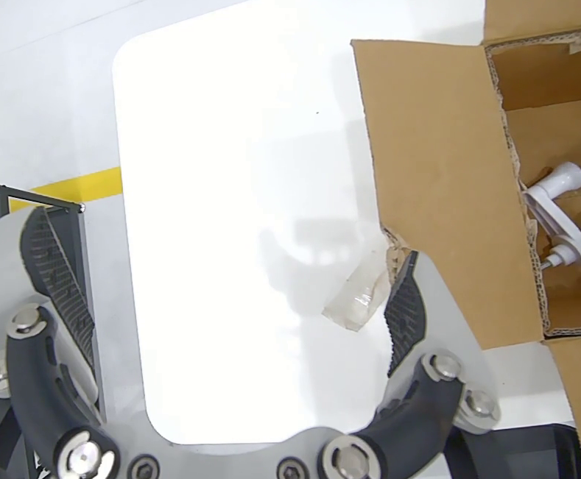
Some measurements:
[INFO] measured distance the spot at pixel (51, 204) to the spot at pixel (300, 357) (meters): 0.967
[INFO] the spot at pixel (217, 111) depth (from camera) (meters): 0.477
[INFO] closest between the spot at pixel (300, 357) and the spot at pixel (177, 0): spot at pixel (300, 357)
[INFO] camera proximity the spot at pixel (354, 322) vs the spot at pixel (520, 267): spot at pixel (520, 267)
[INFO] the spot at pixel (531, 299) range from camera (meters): 0.285
